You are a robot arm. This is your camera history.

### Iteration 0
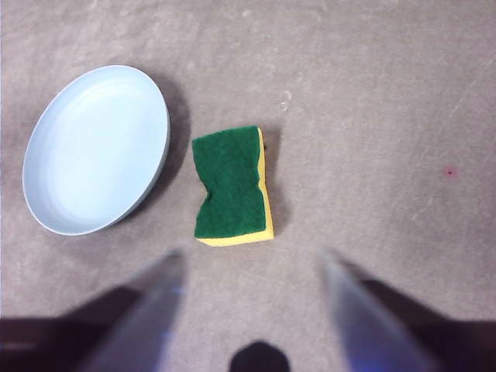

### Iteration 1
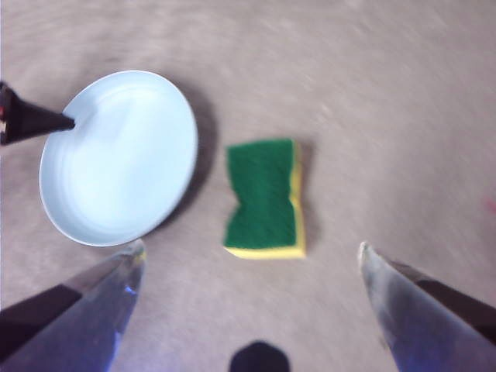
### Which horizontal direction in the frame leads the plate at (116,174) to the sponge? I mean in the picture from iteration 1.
right

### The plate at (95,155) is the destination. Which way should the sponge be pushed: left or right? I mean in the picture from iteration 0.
left

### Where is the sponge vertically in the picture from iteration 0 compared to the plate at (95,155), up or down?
down

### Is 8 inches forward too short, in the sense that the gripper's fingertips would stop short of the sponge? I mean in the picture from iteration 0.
No

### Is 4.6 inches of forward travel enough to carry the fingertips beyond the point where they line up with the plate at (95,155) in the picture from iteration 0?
No

